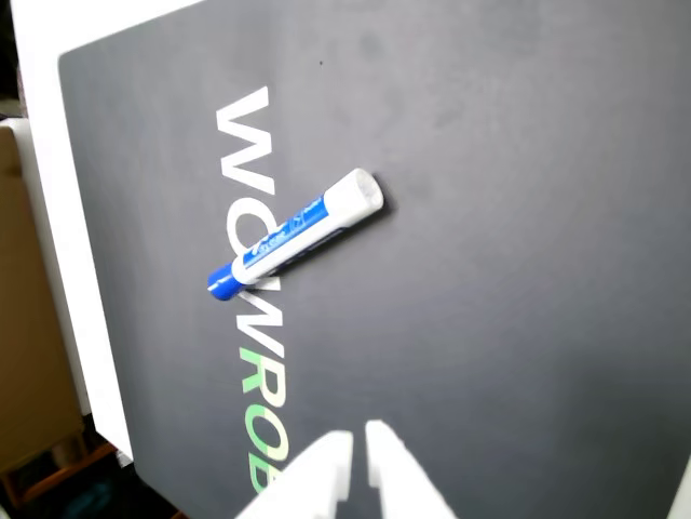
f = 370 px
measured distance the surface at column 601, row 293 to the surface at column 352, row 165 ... 10.6 cm
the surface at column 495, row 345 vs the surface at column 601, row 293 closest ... the surface at column 601, row 293
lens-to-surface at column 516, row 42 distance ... 12.3 cm
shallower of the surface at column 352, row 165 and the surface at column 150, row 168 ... the surface at column 352, row 165
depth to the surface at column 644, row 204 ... 11.6 cm
